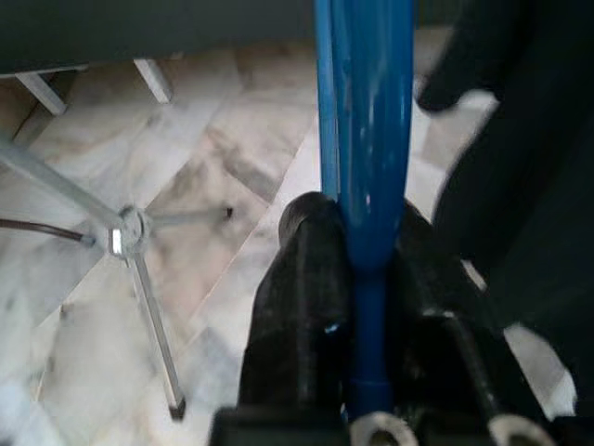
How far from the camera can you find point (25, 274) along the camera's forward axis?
910 millimetres

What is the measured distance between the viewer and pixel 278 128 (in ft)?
3.409

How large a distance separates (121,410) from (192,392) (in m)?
0.149

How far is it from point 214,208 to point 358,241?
2.870ft

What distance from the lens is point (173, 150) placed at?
41.54 inches

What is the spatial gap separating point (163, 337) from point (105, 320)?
9.59 inches

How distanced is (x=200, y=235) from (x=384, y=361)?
85.5cm

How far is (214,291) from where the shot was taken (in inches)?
31.85

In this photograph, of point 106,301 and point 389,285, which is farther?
point 106,301

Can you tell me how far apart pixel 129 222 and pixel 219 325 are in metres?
0.320

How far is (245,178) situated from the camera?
95.9 centimetres

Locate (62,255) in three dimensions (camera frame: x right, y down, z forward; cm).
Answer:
(-58.3, 9.3, 92.2)

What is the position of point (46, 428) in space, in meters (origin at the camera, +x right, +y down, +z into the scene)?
(-0.493, 0.411, 0.732)

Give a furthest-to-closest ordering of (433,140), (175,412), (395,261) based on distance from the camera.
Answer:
(433,140), (175,412), (395,261)

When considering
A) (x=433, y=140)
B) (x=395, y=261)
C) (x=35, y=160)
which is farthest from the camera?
(x=433, y=140)

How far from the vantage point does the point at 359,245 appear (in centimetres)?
6.3

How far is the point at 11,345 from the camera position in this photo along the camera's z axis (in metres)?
0.826

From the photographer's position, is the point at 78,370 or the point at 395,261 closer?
the point at 395,261

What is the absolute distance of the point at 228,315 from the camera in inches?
30.52

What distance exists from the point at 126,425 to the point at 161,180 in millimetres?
576

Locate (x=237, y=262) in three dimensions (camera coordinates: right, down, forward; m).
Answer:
(-0.136, 0.098, 0.837)

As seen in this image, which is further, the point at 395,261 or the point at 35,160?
the point at 35,160

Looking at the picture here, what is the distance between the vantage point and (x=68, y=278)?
888 mm
